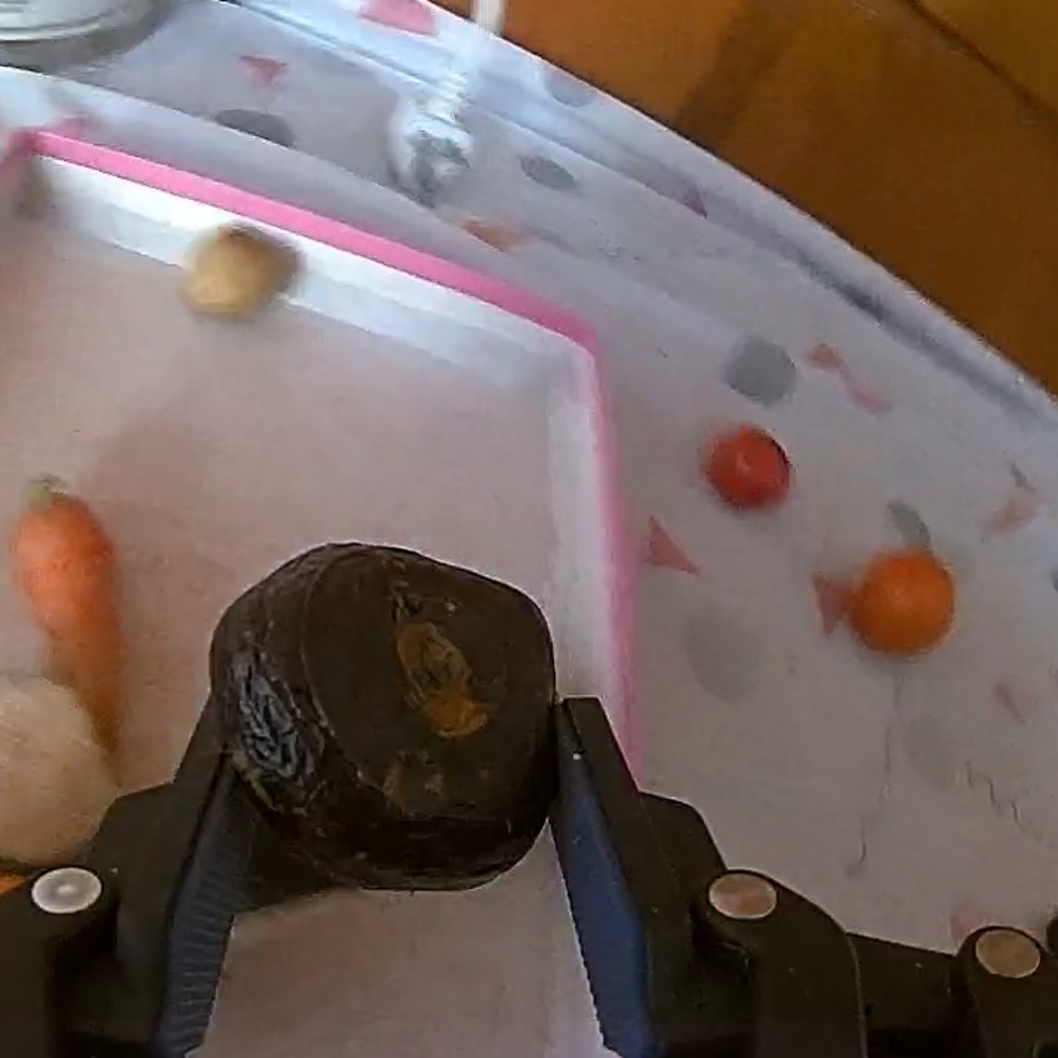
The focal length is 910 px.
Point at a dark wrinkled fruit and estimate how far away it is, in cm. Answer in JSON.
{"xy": [378, 685], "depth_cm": 10.3}
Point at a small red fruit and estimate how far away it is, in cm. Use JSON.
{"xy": [749, 470], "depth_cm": 29.5}
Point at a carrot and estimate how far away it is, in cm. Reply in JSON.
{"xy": [65, 565], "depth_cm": 17.1}
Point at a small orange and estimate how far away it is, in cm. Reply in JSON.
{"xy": [906, 591], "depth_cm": 27.7}
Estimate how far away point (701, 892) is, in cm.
7.7
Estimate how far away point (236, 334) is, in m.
0.26
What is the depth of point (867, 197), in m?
0.45
